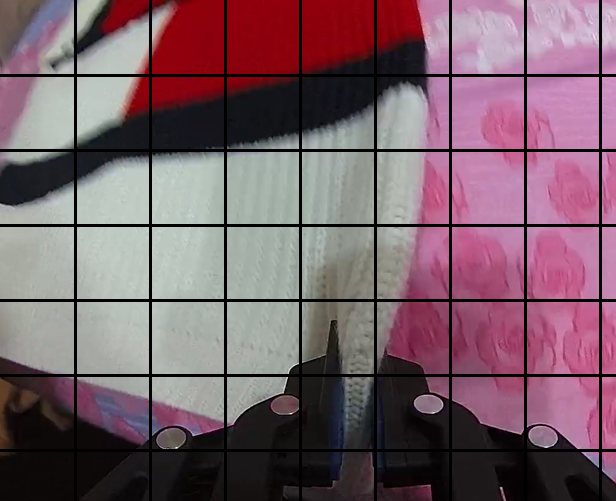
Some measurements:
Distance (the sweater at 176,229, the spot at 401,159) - 4.5 inches
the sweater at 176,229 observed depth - 7.1 inches
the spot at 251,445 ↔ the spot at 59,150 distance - 11.6 inches
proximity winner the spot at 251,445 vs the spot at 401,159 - the spot at 251,445
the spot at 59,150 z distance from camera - 9.9 inches
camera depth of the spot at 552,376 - 4.0 inches
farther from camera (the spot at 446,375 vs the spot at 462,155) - the spot at 462,155
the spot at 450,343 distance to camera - 4.7 inches
